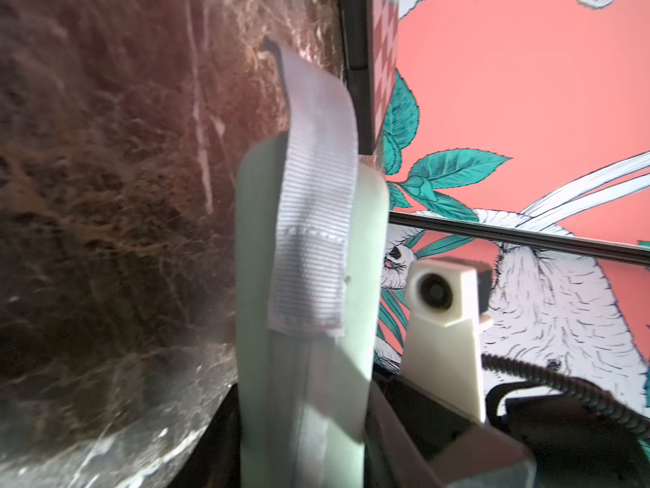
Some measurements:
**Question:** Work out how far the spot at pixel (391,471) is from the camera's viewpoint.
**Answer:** 6.5 cm

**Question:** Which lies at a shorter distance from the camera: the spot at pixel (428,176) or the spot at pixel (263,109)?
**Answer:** the spot at pixel (263,109)

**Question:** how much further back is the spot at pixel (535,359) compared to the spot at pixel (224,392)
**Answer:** 60.8 cm

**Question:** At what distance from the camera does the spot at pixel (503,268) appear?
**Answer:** 88.9 cm

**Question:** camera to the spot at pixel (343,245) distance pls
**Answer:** 7.1 cm

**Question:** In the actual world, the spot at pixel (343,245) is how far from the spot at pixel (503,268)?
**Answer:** 97.5 cm

